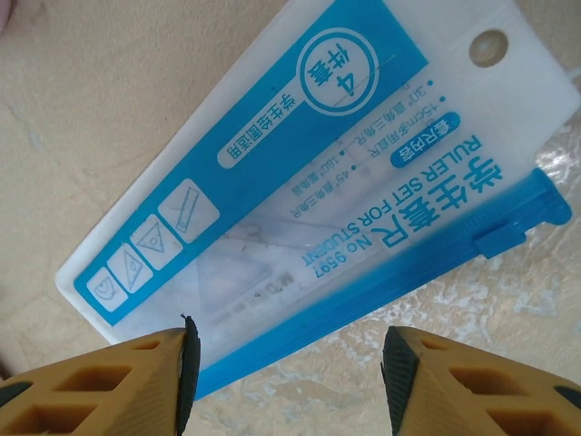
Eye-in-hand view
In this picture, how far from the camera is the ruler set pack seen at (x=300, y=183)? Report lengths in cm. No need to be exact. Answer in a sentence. Looking through the camera, the ruler set pack seen at (x=300, y=183) is about 11 cm away.
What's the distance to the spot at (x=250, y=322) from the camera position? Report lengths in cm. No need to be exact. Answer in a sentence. The photo places the spot at (x=250, y=322) at a depth of 13 cm.
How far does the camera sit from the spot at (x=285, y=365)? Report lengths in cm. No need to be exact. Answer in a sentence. From where the picture was taken, the spot at (x=285, y=365) is about 14 cm away.
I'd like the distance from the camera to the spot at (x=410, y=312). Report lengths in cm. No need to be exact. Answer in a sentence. The camera is separated from the spot at (x=410, y=312) by 12 cm.
